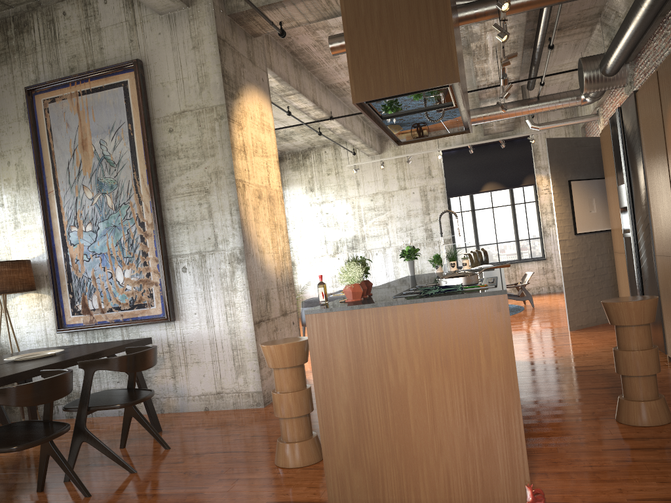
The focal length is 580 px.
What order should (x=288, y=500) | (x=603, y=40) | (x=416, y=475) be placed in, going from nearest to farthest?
(x=416, y=475) → (x=288, y=500) → (x=603, y=40)

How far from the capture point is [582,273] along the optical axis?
9502 mm

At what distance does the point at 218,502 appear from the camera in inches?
158

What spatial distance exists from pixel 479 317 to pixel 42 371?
11.1 ft

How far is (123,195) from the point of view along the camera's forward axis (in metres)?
6.98

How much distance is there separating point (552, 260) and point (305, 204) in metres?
7.48

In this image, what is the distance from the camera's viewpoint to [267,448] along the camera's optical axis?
16.7 feet

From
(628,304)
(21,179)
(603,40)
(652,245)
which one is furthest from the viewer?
(603,40)

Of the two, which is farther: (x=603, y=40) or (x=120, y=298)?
(x=603, y=40)

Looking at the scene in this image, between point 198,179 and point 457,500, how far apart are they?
15.4ft

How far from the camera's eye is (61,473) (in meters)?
5.11

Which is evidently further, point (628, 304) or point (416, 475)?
point (628, 304)

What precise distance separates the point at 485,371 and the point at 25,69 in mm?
6976

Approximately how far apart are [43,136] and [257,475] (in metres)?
5.27

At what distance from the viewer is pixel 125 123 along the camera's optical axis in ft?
22.7

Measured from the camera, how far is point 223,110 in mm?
6649

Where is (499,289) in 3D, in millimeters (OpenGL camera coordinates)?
(976, -113, -3455)

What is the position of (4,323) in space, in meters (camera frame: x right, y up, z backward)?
(-4.34, -0.70, -7.62)

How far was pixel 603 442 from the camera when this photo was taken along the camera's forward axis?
4.23 m

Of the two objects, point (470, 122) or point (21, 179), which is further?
point (21, 179)

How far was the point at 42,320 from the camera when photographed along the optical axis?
294 inches

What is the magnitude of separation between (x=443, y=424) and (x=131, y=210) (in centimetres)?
493

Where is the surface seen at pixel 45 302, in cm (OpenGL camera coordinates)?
(-371, -42, -743)
